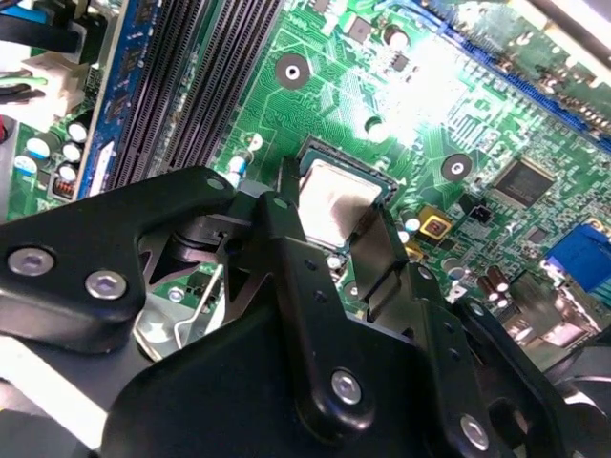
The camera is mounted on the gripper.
The distance between the lens and the point at [367, 217] is 0.159 m.
The point at [215, 27] and the point at [367, 217] are 0.090 m apart.
From the lens, the point at [510, 196] is about 0.160 m away.
With the point at [78, 260] set to zero depth, the point at [484, 329] sits at 0.048 m.
